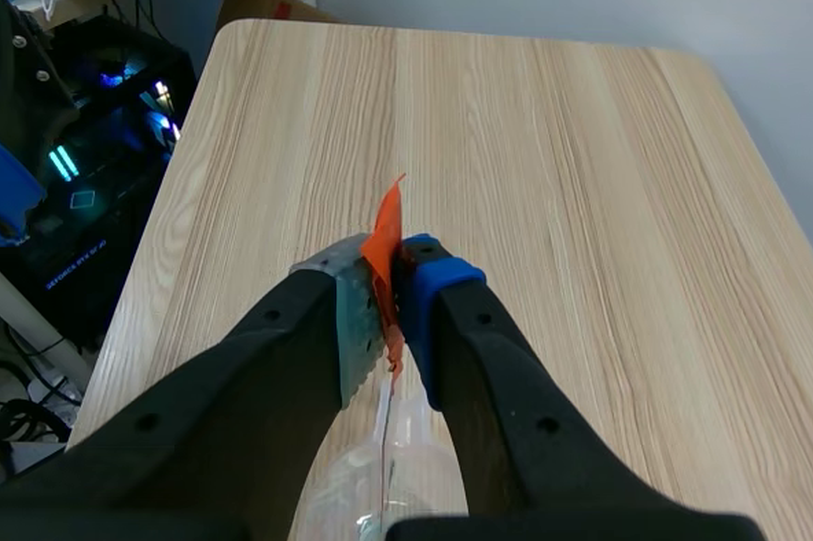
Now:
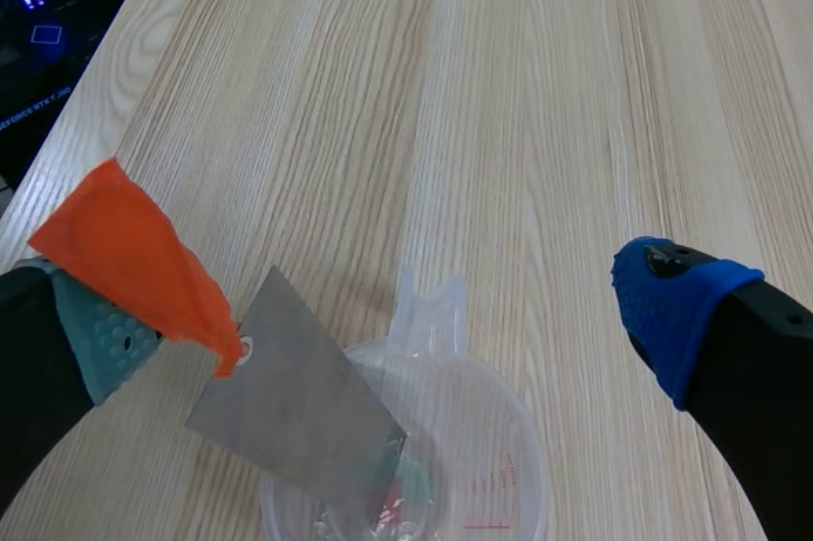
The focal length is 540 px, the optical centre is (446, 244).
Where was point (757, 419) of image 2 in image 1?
on the gripper
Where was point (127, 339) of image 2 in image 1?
on the gripper
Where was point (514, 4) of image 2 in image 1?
[459, 137]
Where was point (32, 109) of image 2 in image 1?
[75, 265]
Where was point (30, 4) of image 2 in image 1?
[68, 178]
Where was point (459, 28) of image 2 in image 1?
[416, 166]
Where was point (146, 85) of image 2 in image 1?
[179, 262]
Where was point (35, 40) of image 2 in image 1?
[73, 206]
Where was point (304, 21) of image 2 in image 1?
[293, 186]
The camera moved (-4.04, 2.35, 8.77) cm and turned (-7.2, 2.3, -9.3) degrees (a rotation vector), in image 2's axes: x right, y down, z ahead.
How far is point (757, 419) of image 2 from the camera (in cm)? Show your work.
Match in image 1: it moves with the camera, so can't triangulate
Estimated depth: about 7.7 cm
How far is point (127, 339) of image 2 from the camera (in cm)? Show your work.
Match in image 1: it moves with the camera, so can't triangulate
Estimated depth: about 10.1 cm
